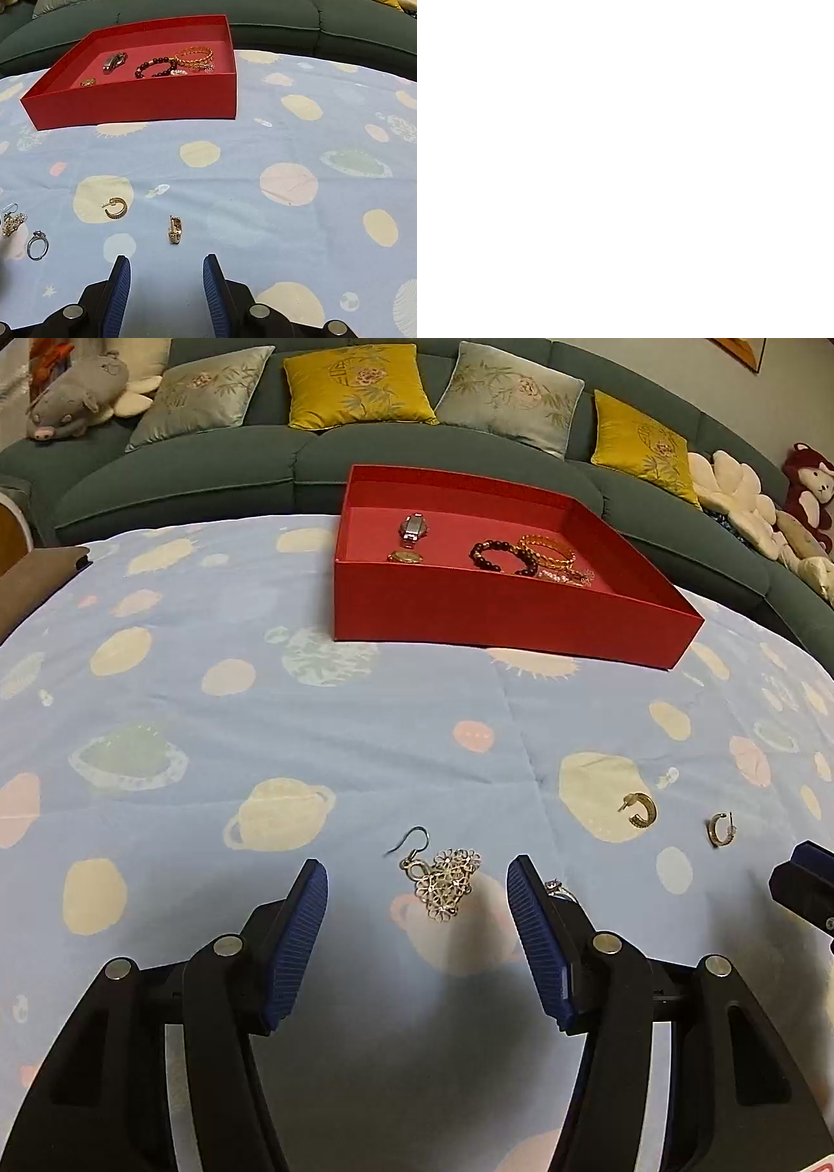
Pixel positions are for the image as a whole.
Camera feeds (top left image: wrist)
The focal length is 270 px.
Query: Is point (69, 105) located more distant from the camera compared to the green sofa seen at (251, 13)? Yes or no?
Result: No
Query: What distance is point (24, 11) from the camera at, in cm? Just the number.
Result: 101.6
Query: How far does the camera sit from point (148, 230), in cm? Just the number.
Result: 17.8
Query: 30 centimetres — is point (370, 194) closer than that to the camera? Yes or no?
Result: Yes
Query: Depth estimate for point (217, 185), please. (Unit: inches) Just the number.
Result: 8.0
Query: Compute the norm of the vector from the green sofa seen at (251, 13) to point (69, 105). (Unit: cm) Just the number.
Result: 73.9
